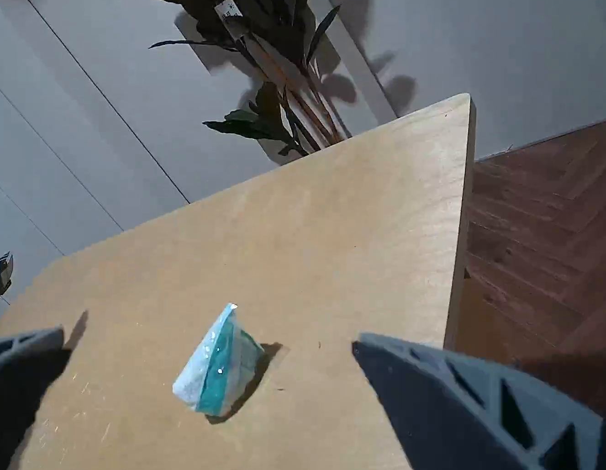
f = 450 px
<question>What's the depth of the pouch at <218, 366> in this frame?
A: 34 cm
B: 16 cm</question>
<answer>A</answer>
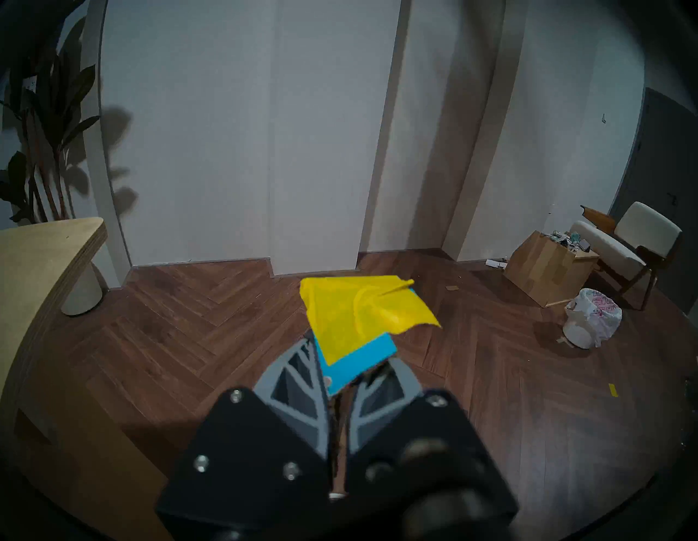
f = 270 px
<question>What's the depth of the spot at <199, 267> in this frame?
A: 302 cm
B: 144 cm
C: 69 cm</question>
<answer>B</answer>
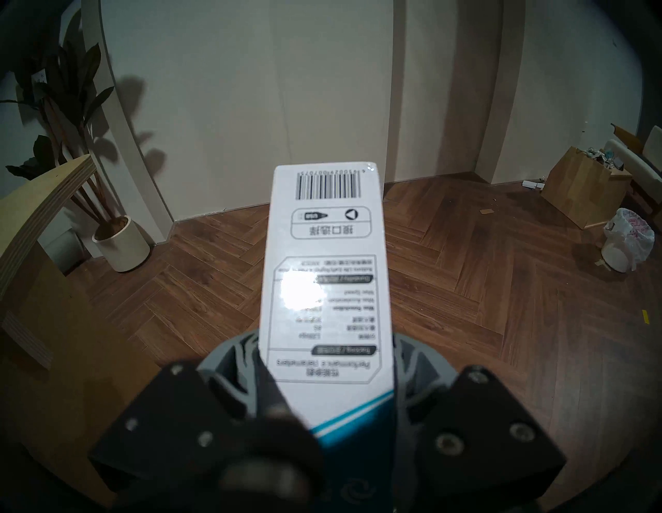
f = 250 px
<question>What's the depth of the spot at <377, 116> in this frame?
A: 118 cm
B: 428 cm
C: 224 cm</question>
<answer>A</answer>
